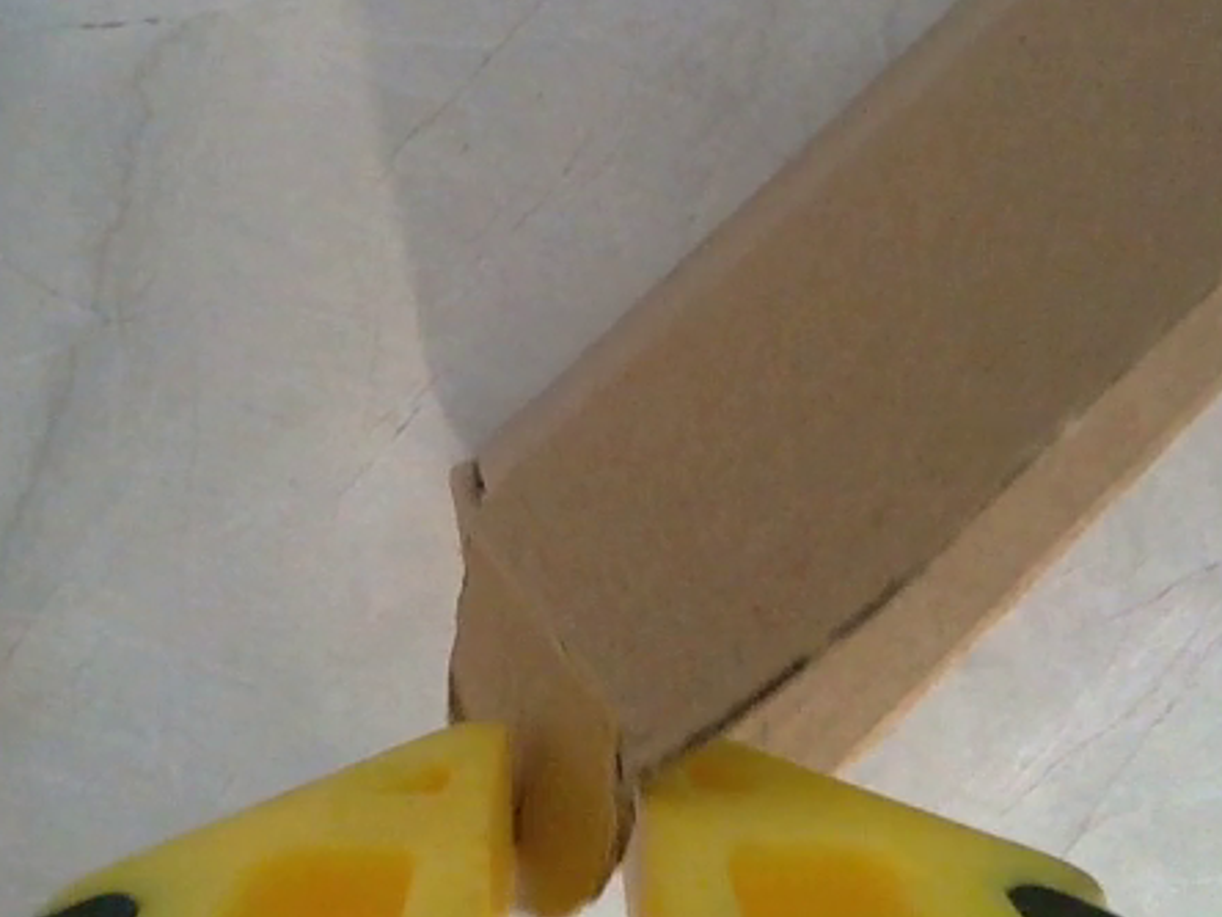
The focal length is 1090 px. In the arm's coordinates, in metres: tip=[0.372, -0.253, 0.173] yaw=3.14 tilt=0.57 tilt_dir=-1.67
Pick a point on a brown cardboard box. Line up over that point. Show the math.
Brown cardboard box: pixel (816, 461)
Going straight down, the gripper lands at: (525, 603)
Gap right in the image ≈ 0.019 m
Gap up in the image ≈ 0.026 m
Image right, in the arm's axes = (cos(yaw), sin(yaw)) = (cos(3.14), sin(3.14)) = (-1.000, 0.002)
Image up, in the arm's axes = (-sin(yaw), cos(yaw)) = (-0.002, -1.000)
Move = gap right × image right + gap up × image up = 0.019 × (-1.000, 0.002) + 0.026 × (-0.002, -1.000) = (-0.019, -0.026) m
New position = tip + move = (0.372, -0.253) + (-0.019, -0.026) = (0.353, -0.279) m
Distance to move = √((-0.019)² + (-0.026)²) = 0.032 m
Lined up before the move (within 0.02 m)? 0.032 ≥ 0.02, so no
